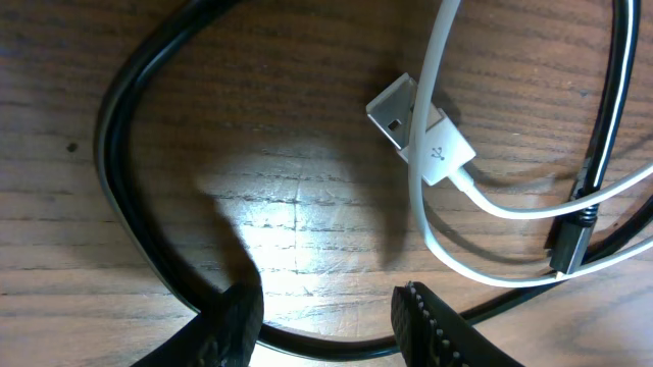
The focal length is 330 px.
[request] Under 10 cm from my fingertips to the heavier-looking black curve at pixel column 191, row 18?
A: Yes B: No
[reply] A
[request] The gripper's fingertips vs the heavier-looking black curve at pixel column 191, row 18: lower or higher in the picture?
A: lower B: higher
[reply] A
